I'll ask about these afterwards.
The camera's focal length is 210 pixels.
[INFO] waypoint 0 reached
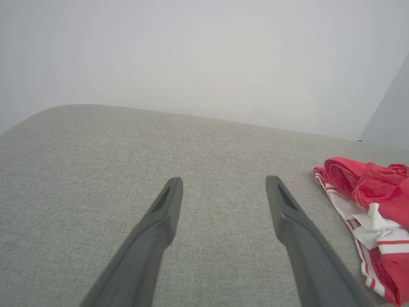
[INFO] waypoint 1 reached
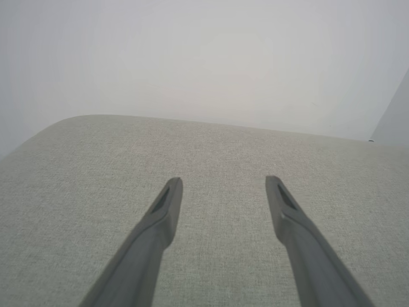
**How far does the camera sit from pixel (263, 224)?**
242 mm.

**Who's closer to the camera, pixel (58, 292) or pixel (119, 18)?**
Pixel (58, 292).

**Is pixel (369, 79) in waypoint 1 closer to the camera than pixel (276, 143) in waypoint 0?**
No.

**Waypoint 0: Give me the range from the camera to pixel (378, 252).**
213 mm.

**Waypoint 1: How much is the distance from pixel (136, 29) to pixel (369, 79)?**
711 mm.

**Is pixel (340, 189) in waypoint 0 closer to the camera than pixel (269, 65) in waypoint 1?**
Yes.

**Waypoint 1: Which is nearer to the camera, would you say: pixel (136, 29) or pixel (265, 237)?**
Pixel (265, 237).

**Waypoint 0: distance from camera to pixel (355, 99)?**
627 mm.

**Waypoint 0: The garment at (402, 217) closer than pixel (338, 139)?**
Yes.

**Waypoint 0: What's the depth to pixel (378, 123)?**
647 mm.

